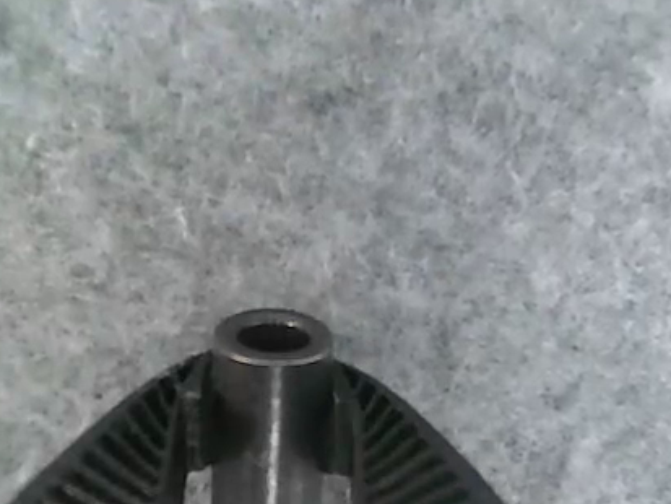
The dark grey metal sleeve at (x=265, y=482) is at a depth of 11.3 centimeters.
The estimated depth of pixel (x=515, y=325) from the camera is 13.5 centimeters.
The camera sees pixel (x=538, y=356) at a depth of 13.6 centimeters.
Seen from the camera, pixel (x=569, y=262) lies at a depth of 13.5 centimeters.
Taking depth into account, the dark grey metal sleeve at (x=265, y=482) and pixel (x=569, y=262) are 6.7 centimeters apart.
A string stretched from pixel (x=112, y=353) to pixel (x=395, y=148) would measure 6.1 centimeters.
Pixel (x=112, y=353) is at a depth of 12.6 centimeters.
